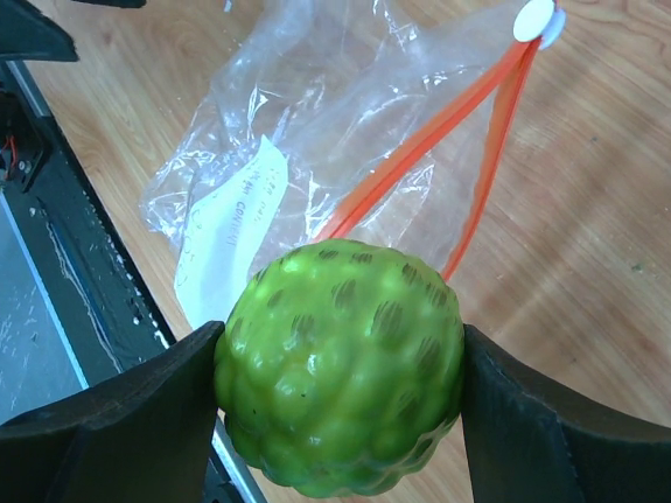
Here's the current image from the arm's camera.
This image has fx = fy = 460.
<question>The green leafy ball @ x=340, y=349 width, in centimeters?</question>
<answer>6.4 cm</answer>
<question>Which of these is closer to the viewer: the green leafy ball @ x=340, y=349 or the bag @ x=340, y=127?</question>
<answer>the green leafy ball</answer>
